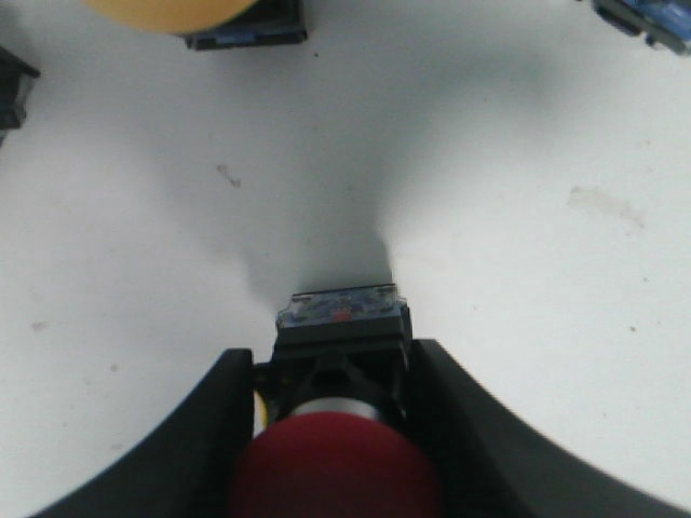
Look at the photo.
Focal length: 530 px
1. Determine the distance from the red button @ (x=334, y=469) to the spot at pixel (x=570, y=288). No need to be exact.
around 5 inches
2. Is the separation between the red button @ (x=334, y=469) and the camera under 2 inches? Return a boolean.
false
3. how far past the spot at pixel (x=405, y=478) is the spot at pixel (x=71, y=233), depth-wise
No need to be exact.
around 4 inches
4. What is the depth value of the spot at pixel (x=570, y=288)? No need to be exact.
around 7 inches
5. Please report the distance between the lens and the spot at pixel (x=193, y=231). No need to be exact.
around 7 inches
6. Please report the distance between the lens and the spot at pixel (x=66, y=46). No need to be exact.
around 6 inches
7. Where along the depth axis is the spot at pixel (x=455, y=147), counting from the camera? No need to be exact.
around 6 inches
